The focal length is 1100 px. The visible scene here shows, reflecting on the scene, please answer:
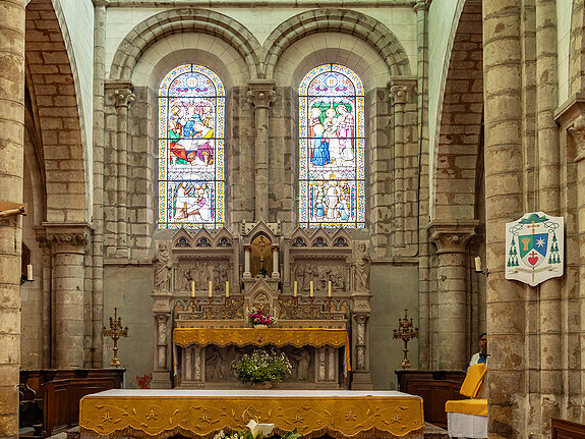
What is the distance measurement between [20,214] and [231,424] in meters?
5.06

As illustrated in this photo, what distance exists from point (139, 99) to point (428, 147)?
573 centimetres

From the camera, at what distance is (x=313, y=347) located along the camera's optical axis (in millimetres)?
18881

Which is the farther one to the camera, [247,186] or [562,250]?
[247,186]

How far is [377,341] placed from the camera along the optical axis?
20954mm

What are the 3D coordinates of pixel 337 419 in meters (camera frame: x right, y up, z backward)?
(0.33, -1.48, -8.16)

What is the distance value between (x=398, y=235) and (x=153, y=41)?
20.2 ft

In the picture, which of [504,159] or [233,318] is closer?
[504,159]

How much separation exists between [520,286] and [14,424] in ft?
19.0

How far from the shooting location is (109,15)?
21.4 meters

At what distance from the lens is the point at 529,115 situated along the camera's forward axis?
1223 centimetres

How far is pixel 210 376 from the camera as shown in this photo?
18857mm

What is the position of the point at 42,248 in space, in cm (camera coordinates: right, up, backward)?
(-469, -53, -2042)

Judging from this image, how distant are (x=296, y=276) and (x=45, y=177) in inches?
193

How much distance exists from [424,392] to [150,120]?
25.9 ft

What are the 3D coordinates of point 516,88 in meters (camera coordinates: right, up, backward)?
(2.53, 1.48, -12.42)

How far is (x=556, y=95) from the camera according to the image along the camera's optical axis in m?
11.9

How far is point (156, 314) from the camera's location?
19.5m

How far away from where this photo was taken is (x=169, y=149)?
72.1ft

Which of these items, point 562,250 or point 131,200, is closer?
point 562,250

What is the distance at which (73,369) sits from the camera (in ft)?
63.0
